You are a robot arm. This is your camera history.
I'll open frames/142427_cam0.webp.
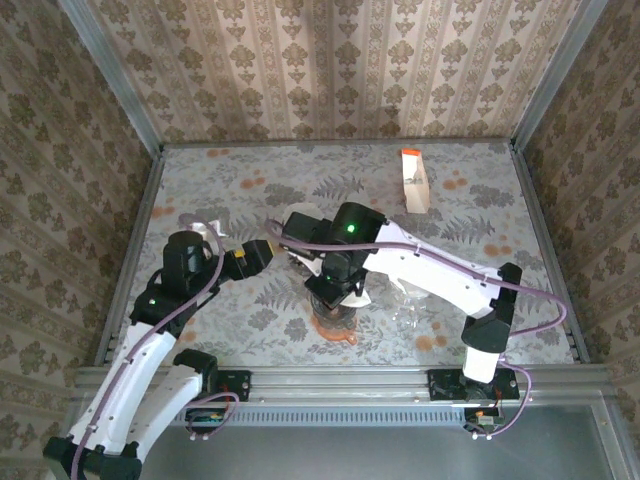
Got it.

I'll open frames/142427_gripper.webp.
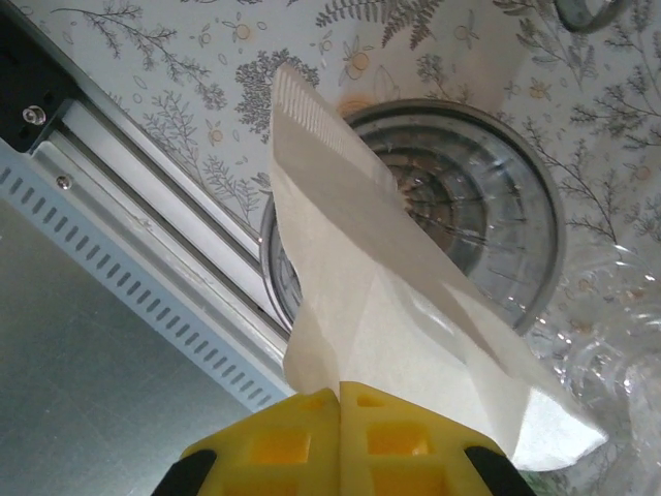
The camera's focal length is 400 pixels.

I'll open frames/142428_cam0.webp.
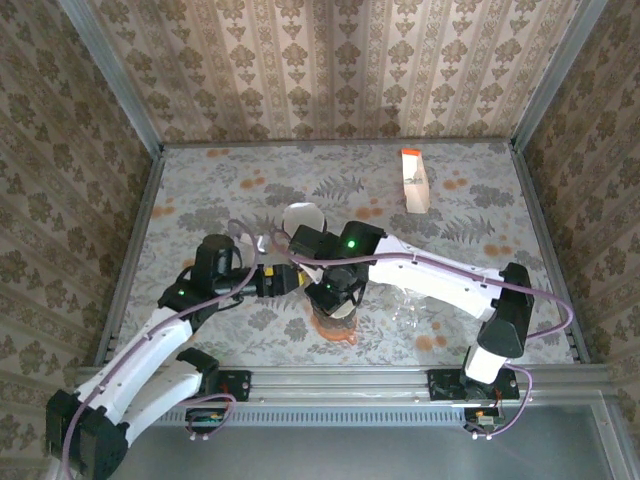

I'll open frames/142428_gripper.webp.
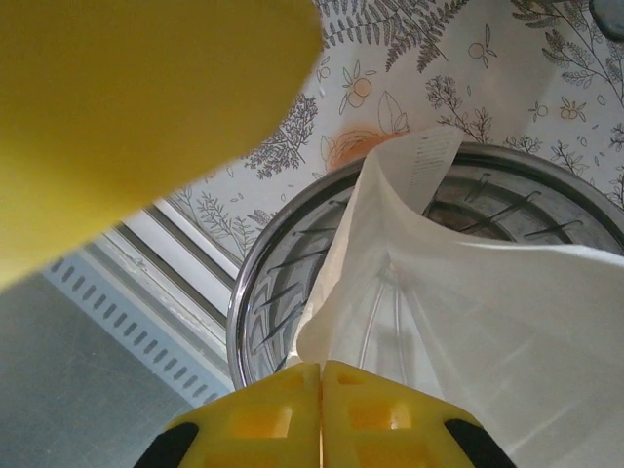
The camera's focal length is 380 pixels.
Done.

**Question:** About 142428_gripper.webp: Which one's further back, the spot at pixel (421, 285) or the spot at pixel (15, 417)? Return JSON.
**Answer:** {"answer": "spot at pixel (15, 417)"}

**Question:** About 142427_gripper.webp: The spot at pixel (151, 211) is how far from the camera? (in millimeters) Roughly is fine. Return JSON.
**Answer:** {"answer_mm": 319}

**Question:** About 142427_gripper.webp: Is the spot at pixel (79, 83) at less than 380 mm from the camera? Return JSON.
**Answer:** {"answer": true}

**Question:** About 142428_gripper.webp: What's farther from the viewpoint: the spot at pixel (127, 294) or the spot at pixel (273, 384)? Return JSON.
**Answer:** {"answer": "spot at pixel (127, 294)"}

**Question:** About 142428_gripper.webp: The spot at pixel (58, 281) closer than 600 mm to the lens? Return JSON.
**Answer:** {"answer": true}

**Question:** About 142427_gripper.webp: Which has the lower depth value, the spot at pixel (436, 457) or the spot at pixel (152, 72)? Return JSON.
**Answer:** {"answer": "spot at pixel (436, 457)"}

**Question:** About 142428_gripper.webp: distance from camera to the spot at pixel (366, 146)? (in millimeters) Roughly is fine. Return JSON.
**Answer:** {"answer_mm": 240}

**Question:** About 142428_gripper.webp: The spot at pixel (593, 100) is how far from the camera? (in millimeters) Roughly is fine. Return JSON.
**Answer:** {"answer_mm": 214}

